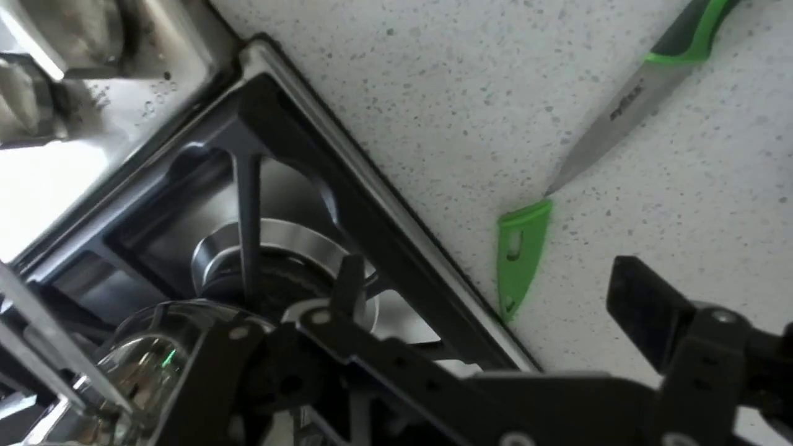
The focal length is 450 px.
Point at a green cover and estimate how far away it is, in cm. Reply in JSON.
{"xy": [524, 223], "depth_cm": 26.9}
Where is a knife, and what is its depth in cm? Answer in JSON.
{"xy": [681, 50], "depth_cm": 20.5}
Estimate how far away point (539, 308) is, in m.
0.313
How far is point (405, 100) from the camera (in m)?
0.242
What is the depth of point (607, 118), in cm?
23.3
